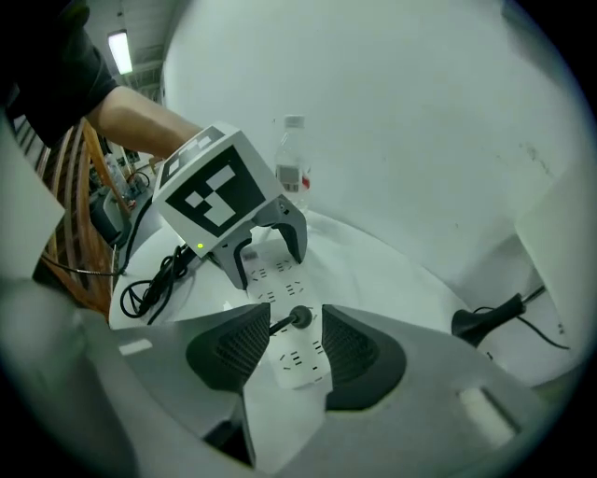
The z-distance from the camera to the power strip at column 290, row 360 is 5 in.
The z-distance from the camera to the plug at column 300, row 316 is 6 in.
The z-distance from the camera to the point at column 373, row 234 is 13 in.
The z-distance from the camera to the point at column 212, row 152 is 3 in.
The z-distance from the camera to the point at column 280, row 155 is 8 in.
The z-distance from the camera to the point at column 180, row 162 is 3 in.
